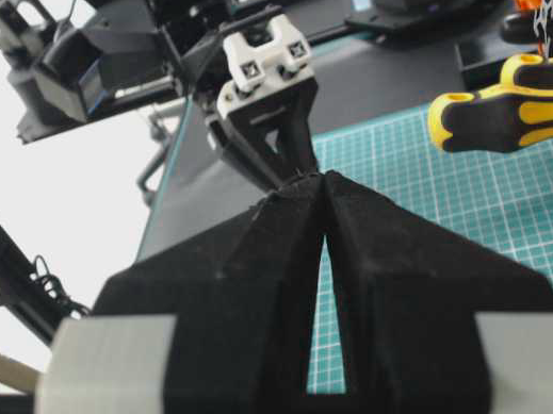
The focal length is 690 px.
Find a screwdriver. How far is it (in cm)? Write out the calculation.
Location: (502, 118)
Edges: (528, 145), (529, 89)
Size in the image = √((529 − 528)² + (145 − 89)²) = 56 px
Real size ≈ 2.6 cm
Distance = focal length × real size ÷ size in the image = 690 × 2.6 ÷ 56 = 32.0 cm
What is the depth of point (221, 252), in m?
0.069
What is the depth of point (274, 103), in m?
0.404
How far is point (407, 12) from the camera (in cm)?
71.4
